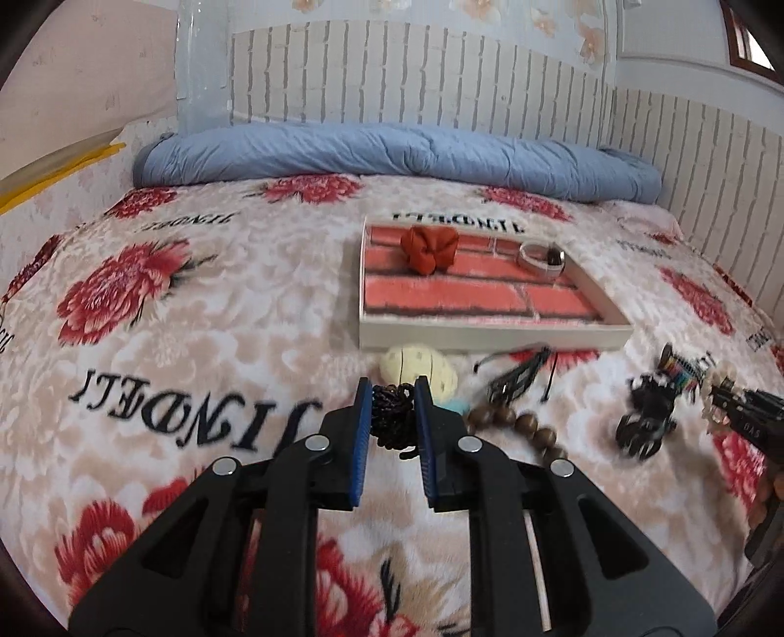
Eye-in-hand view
**Question:** Judging by the image, how wide do you think the orange scrunchie is, in cm?
**Answer:** The real width of the orange scrunchie is roughly 6.5 centimetres.

